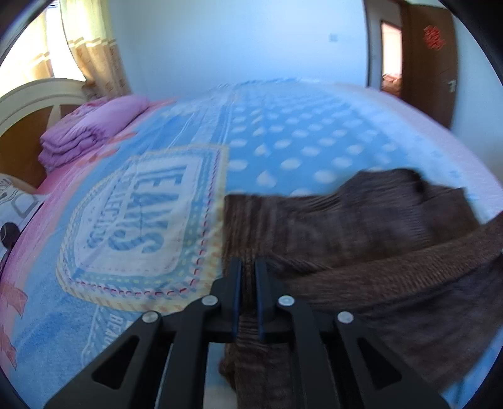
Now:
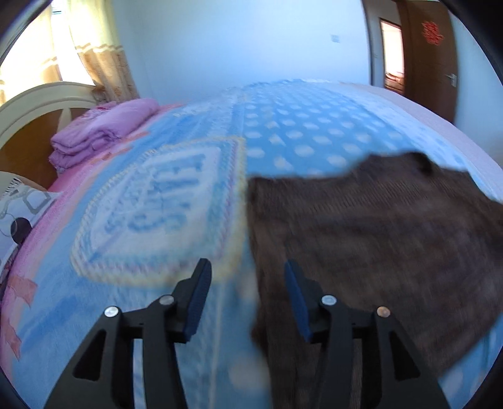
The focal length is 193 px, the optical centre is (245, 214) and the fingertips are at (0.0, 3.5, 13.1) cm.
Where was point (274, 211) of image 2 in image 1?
[249, 236]
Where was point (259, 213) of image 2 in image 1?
[234, 239]
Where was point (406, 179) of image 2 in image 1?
[396, 199]
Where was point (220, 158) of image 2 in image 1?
[201, 170]
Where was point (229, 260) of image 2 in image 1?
[201, 288]
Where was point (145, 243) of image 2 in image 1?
[124, 263]
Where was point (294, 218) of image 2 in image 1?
[269, 246]
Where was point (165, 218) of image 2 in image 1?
[143, 236]
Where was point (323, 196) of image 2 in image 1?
[304, 220]
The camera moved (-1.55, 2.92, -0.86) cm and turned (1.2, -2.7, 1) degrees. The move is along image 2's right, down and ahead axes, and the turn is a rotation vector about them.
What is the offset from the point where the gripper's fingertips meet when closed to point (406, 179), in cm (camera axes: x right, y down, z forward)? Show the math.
In image 1: (396, 199)
Lens distortion: too large to triangulate
Depth ≈ 19.4 cm
Right of the camera ≈ 22.2 cm
Down from the camera ≈ -4.9 cm
Offset = (right, down, depth) - fingertips = (22.2, -4.9, 19.4) - (0.0, 3.5, 13.1) = (22.2, -8.4, 6.3) cm
Would the fingertips close on that exact spot? no
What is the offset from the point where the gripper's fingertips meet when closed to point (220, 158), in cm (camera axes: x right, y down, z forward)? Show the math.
In image 1: (201, 170)
Lens distortion: too large to triangulate
Depth ≈ 30.2 cm
Right of the camera ≈ -4.1 cm
Down from the camera ≈ -9.2 cm
Offset = (right, down, depth) - fingertips = (-4.1, -9.2, 30.2) - (0.0, 3.5, 13.1) = (-4.1, -12.7, 17.1) cm
Would the fingertips close on that exact spot? no
